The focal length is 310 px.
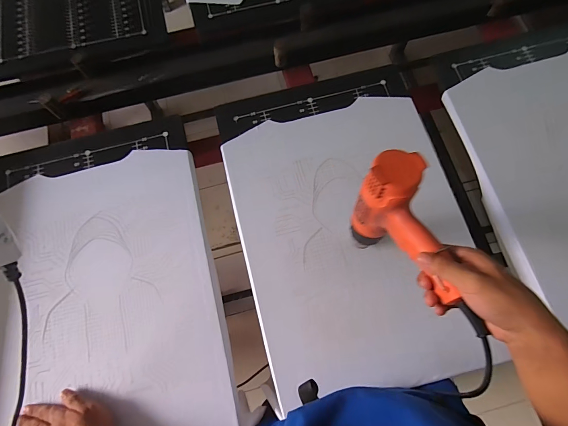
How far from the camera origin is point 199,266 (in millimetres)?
563

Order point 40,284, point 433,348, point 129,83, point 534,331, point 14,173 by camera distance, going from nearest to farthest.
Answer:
point 534,331
point 433,348
point 40,284
point 14,173
point 129,83

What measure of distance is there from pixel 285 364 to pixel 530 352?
0.341 meters

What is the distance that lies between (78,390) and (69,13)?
812 millimetres

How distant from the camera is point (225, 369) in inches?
20.28

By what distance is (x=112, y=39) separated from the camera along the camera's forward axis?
2.352 ft

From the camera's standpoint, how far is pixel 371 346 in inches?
20.66

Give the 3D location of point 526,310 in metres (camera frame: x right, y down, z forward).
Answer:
(0.220, 0.089, 0.284)

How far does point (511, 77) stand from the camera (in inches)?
26.33

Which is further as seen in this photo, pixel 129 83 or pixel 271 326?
pixel 129 83

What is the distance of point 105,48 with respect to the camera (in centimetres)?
67.8

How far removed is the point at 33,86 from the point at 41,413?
784 mm

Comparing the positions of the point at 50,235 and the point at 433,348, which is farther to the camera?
the point at 50,235

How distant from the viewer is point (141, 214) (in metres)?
0.601

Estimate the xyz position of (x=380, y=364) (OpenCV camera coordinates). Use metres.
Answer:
(0.160, 0.252, 0.518)

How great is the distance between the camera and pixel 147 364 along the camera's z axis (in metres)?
0.522

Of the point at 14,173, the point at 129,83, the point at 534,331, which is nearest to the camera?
the point at 534,331

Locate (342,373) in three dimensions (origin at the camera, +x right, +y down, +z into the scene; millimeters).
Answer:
(96, 263, 512)

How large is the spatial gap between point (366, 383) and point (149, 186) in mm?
531

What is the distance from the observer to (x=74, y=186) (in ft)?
2.010

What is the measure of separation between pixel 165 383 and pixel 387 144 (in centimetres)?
59.8

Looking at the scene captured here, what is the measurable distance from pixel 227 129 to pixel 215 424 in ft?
1.724

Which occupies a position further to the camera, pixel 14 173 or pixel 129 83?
pixel 129 83
